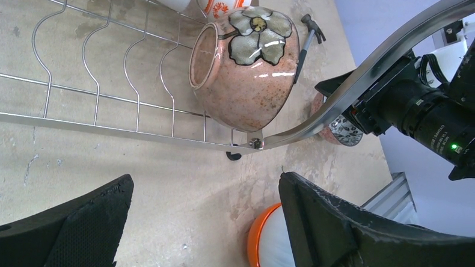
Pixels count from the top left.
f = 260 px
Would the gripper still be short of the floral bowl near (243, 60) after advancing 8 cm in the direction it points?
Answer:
Yes.
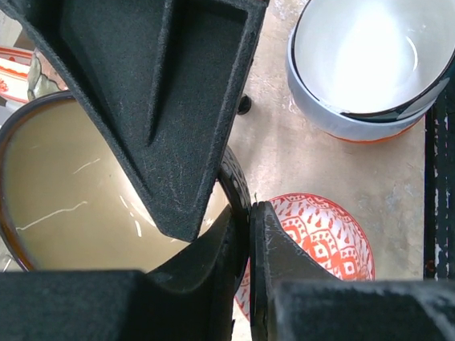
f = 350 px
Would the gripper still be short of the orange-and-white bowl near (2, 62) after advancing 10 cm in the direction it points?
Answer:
Yes.
